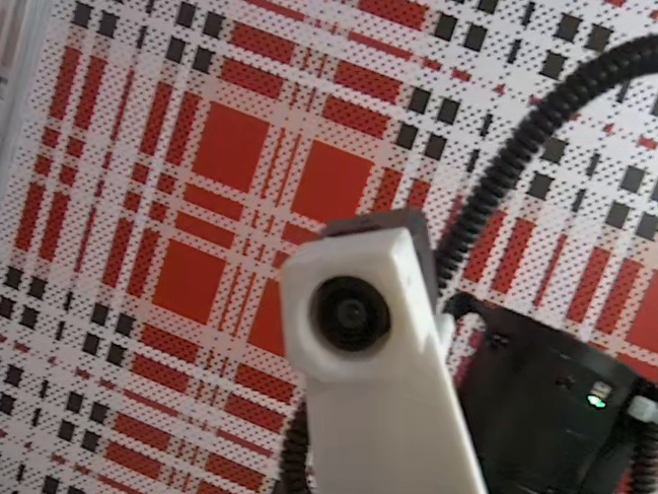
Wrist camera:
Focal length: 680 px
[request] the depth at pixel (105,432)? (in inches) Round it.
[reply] 30 inches
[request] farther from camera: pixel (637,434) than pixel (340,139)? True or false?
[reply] false
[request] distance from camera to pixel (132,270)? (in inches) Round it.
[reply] 30 inches
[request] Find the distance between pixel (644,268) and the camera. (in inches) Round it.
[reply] 28 inches
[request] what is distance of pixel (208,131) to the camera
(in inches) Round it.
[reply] 29 inches
